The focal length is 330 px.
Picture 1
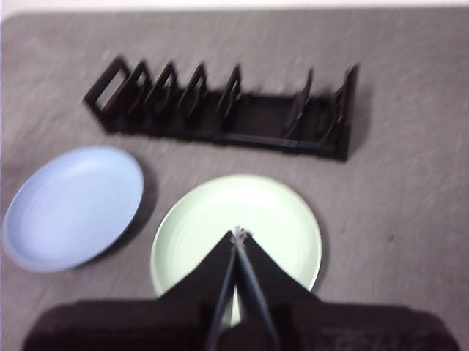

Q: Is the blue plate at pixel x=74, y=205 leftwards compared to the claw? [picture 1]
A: Yes.
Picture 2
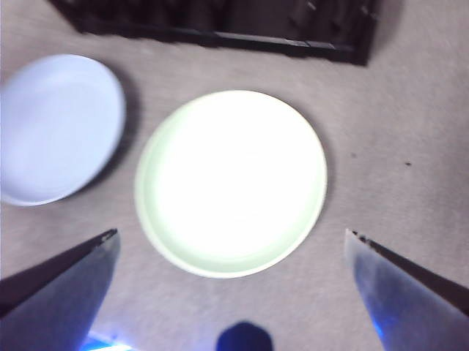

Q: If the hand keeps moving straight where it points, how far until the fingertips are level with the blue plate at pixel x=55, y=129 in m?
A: 0.305 meters.
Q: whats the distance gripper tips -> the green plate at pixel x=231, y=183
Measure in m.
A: 0.231 meters.
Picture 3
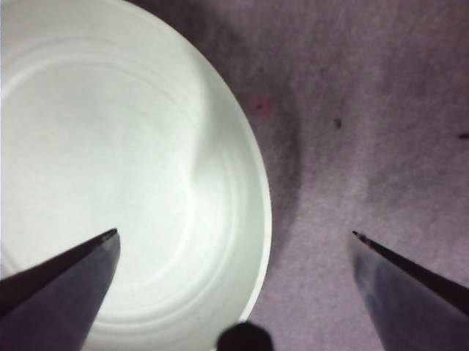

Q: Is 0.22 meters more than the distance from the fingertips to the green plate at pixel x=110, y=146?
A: Yes.
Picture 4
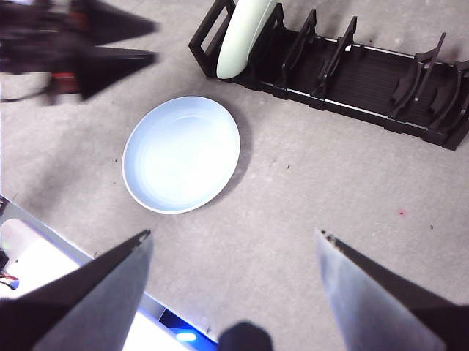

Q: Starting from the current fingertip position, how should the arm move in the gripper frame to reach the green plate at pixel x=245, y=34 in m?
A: Right by 0.007 meters, up by 0.087 meters, forward by 0.340 meters.
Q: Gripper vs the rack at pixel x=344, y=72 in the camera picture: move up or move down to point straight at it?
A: Up.
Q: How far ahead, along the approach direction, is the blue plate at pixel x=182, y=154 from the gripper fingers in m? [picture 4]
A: 0.398 meters.
